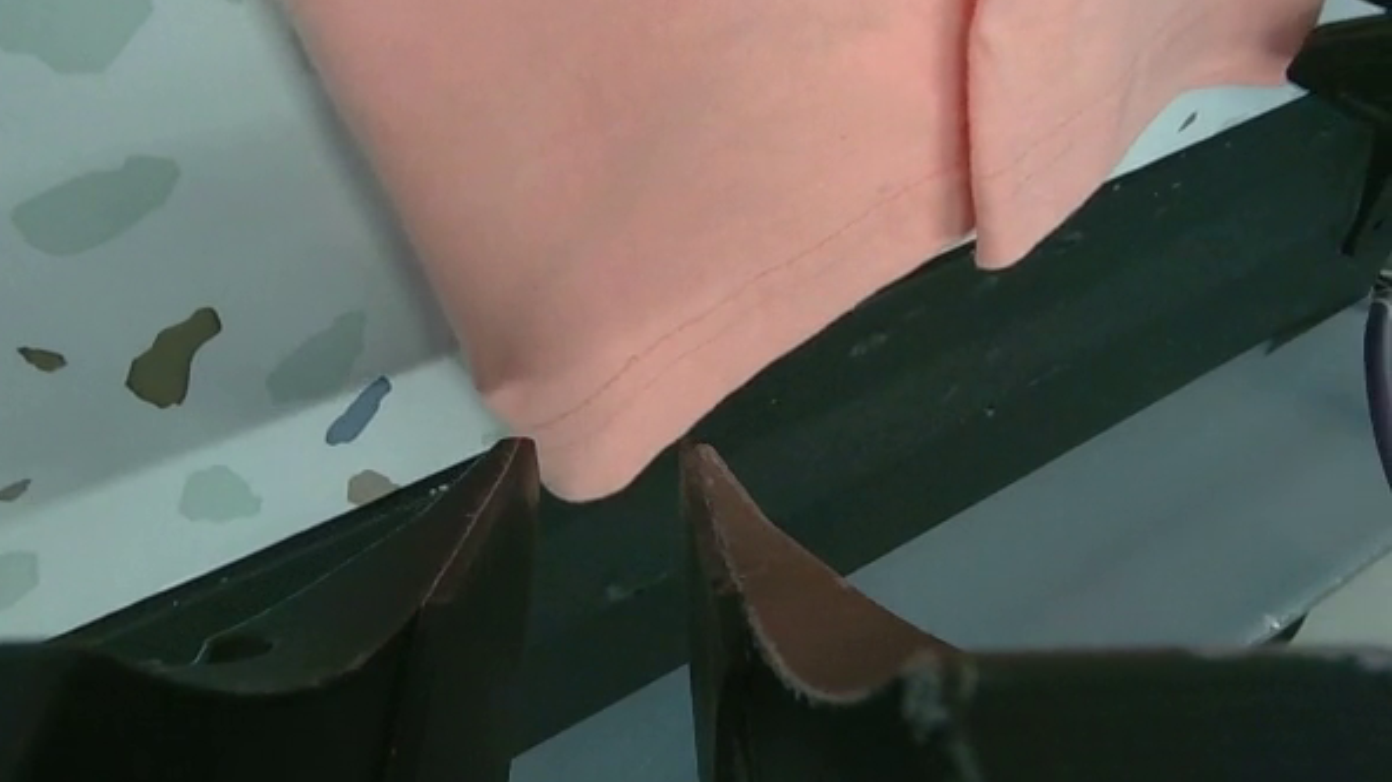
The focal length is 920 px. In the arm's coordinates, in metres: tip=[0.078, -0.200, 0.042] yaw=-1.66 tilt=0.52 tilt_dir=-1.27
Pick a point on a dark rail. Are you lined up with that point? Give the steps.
Dark rail: at (1113, 271)
Spot straight below the gripper: (542, 360)
Error right in the image ≈ 0.181 m
Error up in the image ≈ -0.043 m, after correcting for the viewing angle (in raw pixels, the point is above the landing spot)
Image right, in the arm's axes = (cos(yaw), sin(yaw)) = (cos(-1.66), sin(-1.66)) = (-0.089, -0.996)
Image up, in the arm's axes = (-sin(yaw), cos(yaw)) = (0.996, -0.089)
Move = error right · image right + error up · image up = 0.181 · (-0.089, -0.996) + (-0.043) · (0.996, -0.089) = (-0.059, -0.176) m
New position = tip + move = (0.078, -0.200) + (-0.059, -0.176) = (0.019, -0.376) m
Distance to move = √((-0.059)² + (-0.176)²) = 0.186 m
Lined up (within 0.02 m)? 0.186 ≥ 0.02, so no
